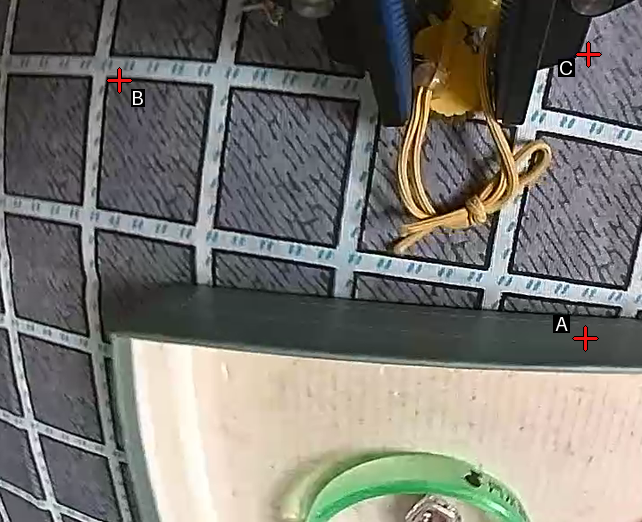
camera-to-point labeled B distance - 14 centimeters
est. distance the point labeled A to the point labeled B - 14 centimeters
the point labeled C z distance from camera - 12 centimeters
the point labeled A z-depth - 12 centimeters
